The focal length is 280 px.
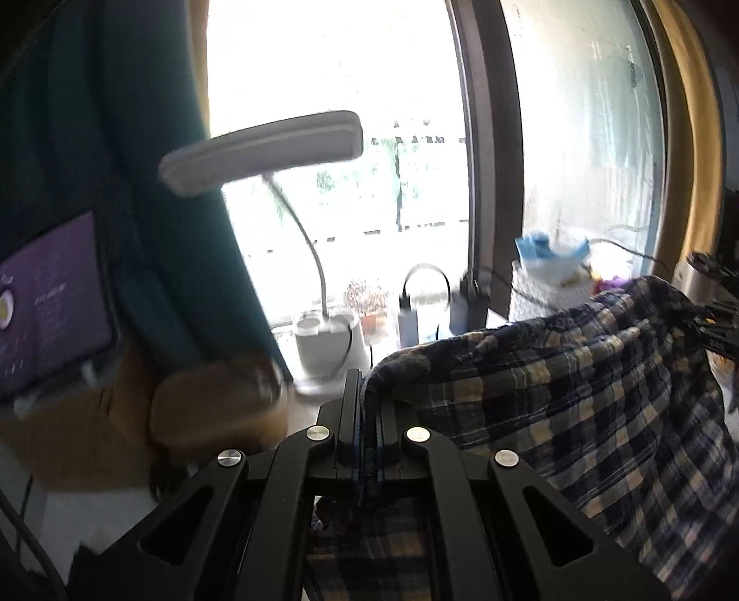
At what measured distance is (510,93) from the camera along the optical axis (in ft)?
0.922

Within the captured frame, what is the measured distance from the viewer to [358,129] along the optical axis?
0.151m

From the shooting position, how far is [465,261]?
0.437 m

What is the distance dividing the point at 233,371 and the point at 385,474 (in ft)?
0.836

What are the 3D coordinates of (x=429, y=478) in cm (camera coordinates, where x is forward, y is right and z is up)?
(6.4, 1.6, -4.5)

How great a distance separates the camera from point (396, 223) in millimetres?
377

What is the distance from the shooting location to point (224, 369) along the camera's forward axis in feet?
0.910

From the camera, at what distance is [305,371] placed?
13.29 inches

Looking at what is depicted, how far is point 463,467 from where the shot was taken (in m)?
0.064

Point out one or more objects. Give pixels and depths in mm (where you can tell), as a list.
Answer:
- pants (578, 398)
- white desk lamp (263, 148): 146 mm
- white basket (550, 282): 285 mm

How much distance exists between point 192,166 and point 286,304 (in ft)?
0.806

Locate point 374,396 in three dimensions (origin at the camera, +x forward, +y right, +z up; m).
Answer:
(0.103, 0.002, -0.034)

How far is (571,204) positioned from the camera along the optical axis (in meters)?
0.417

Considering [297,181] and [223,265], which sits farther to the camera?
[297,181]

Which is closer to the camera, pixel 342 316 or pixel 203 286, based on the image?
pixel 203 286

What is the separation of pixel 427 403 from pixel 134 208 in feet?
0.934

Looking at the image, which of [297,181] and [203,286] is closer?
[203,286]

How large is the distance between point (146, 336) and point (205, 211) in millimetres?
150
